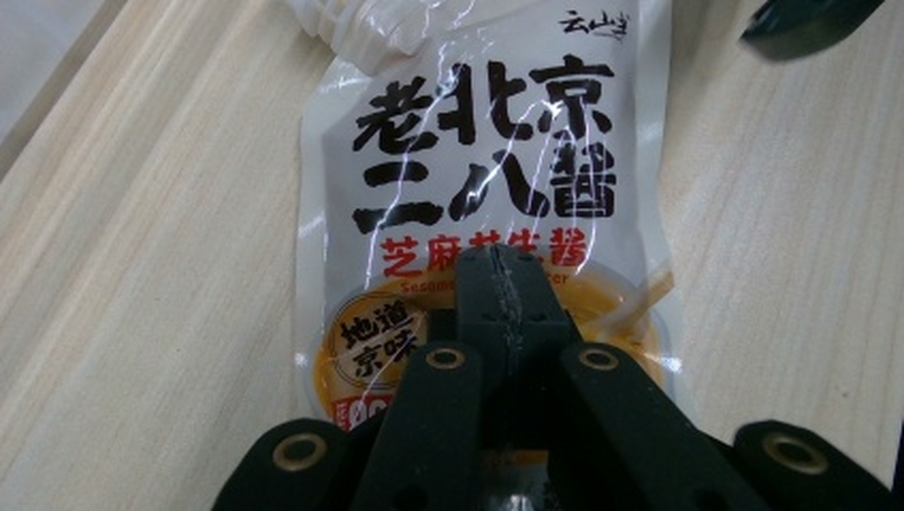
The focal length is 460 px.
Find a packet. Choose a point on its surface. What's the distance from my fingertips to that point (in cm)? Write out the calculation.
Where the fingertips would meet: at (493, 282), depth ≈ 11.2 cm
Packet: at (485, 145), depth ≈ 9.7 cm
Forward = object depth − fingertip depth = 9.7 − 11.2 = -1.5 cm
Right of the fingertips ≈ -0.3 cm
Down from the fingertips ≈ -3.0 cm
Distance = √(forward² + right² + down²) = √((-1.5)² + (-0.3)² + (-3.0)²) = 3.4 cm
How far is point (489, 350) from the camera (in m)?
0.070
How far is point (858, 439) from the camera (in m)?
0.108
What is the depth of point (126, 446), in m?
0.103
